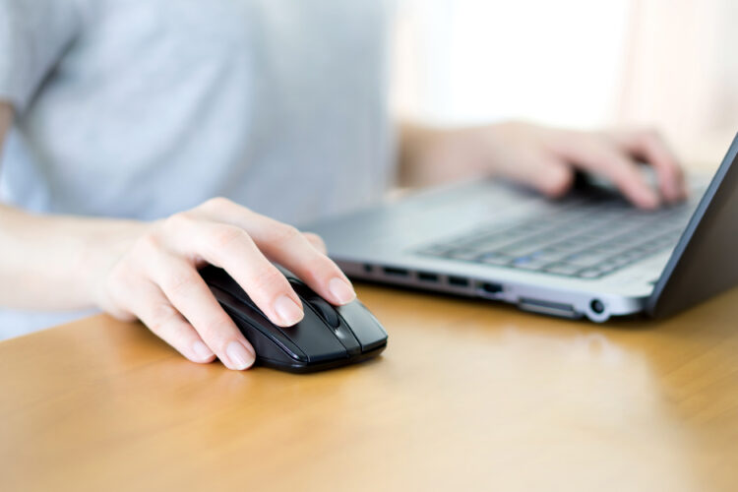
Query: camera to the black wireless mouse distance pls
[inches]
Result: about 21.2 inches
